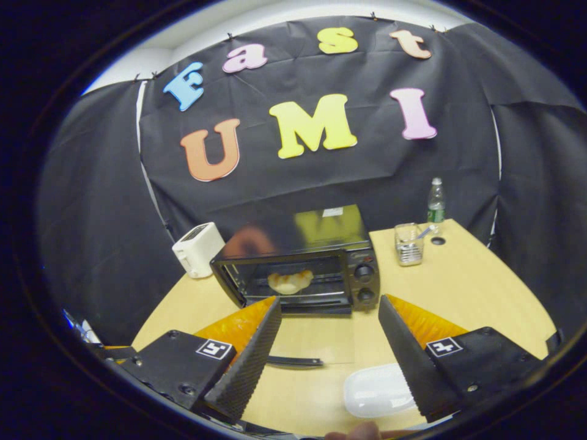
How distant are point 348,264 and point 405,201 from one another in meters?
0.635

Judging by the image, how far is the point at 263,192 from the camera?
2.883 feet

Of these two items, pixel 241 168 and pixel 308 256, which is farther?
pixel 241 168

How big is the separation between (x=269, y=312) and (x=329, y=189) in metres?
0.766

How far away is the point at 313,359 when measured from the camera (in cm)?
28.0

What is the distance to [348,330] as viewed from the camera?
1.115 ft

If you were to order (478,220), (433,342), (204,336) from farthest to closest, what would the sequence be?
(478,220)
(204,336)
(433,342)

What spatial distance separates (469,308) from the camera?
250mm

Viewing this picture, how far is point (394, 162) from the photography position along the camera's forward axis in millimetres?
731

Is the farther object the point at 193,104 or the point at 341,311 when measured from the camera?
the point at 193,104

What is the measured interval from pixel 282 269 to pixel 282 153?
0.567m

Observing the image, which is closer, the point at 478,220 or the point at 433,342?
the point at 433,342

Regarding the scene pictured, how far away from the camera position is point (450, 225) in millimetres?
585

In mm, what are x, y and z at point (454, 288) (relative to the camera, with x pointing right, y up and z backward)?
(382, -192, -327)

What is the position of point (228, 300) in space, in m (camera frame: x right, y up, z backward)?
(-0.208, -0.271, -0.525)

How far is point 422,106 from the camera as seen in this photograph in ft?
1.927

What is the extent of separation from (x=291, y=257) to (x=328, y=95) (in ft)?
2.598

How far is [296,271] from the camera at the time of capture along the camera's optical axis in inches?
19.78

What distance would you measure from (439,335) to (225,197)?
0.941 meters

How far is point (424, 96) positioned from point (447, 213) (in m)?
0.670

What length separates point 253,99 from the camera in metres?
0.721

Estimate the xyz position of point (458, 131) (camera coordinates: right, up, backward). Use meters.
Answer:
(0.739, 0.490, -0.566)

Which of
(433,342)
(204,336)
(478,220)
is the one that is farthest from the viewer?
(478,220)
